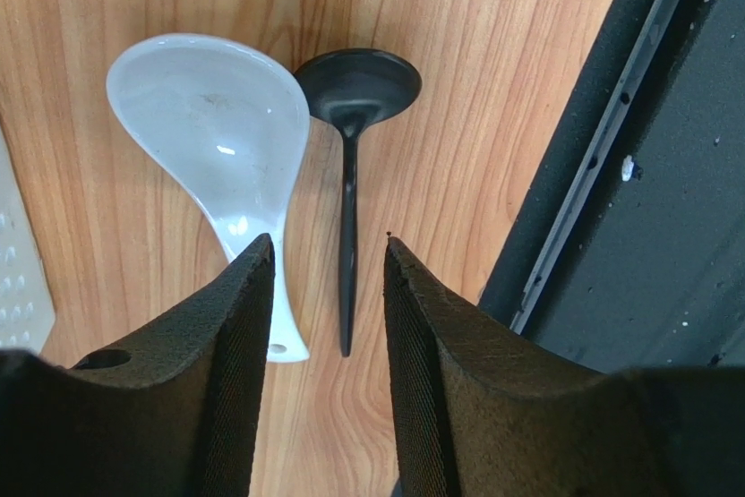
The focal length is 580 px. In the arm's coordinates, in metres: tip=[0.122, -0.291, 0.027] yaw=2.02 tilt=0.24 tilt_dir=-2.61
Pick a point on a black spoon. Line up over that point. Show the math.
Black spoon: at (361, 83)
Going straight down, the gripper lands at: (331, 201)
Error right in the image ≈ 0.007 m
Error up in the image ≈ 0.044 m
Image right, in the arm's axes = (cos(yaw), sin(yaw)) = (cos(2.02), sin(2.02)) = (-0.434, 0.901)
Image up, in the arm's axes = (-sin(yaw), cos(yaw)) = (-0.901, -0.434)
Move = error right × image right + error up × image up = 0.007 × (-0.434, 0.901) + 0.044 × (-0.901, -0.434) = (-0.043, -0.013) m
Goal = tip + move = (0.122, -0.291) + (-0.043, -0.013) = (0.079, -0.304) m
Distance to move = √((-0.043)² + (-0.013)²) = 0.045 m
Already lined up (within 0.02 m)? 0.045 ≥ 0.02, so no
